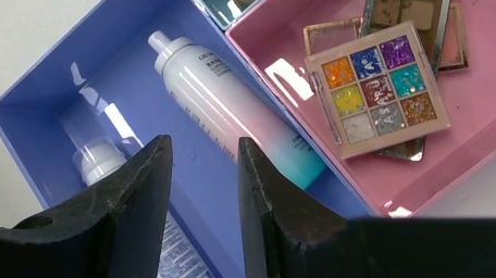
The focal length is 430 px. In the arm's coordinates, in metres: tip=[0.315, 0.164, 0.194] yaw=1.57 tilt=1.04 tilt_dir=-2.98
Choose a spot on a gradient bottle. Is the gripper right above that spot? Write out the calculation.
Gradient bottle: pixel (201, 84)
Where the gripper would land: (272, 152)
Error right in the image ≈ -0.041 m
Error up in the image ≈ 0.046 m
Image right, in the arm's axes = (cos(yaw), sin(yaw)) = (cos(1.57), sin(1.57)) = (0.001, 1.000)
Image up, in the arm's axes = (-sin(yaw), cos(yaw)) = (-1.000, 0.001)
Move = error right × image right + error up × image up = -0.041 × (0.001, 1.000) + 0.046 × (-1.000, 0.001) = (-0.046, -0.041) m
New position = tip + move = (0.315, 0.164) + (-0.046, -0.041) = (0.269, 0.123) m
Distance to move = √((-0.046)² + (-0.041)²) = 0.062 m
Lined up (within 0.02 m)? 0.062 ≥ 0.02, so no
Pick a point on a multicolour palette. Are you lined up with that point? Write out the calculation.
Multicolour palette: pixel (375, 84)
Where the gripper would land: (272, 152)
Error right in the image ≈ 0.072 m
Error up in the image ≈ 0.043 m
Image right, in the arm's axes = (cos(yaw), sin(yaw)) = (cos(1.57), sin(1.57)) = (0.001, 1.000)
Image up, in the arm's axes = (-sin(yaw), cos(yaw)) = (-1.000, 0.001)
Move = error right × image right + error up × image up = 0.072 × (0.001, 1.000) + 0.043 × (-1.000, 0.001) = (-0.043, 0.072) m
New position = tip + move = (0.315, 0.164) + (-0.043, 0.072) = (0.272, 0.236) m
Distance to move = √((-0.043)² + 0.072²) = 0.084 m
Lined up (within 0.02 m)? 0.084 ≥ 0.02, so no
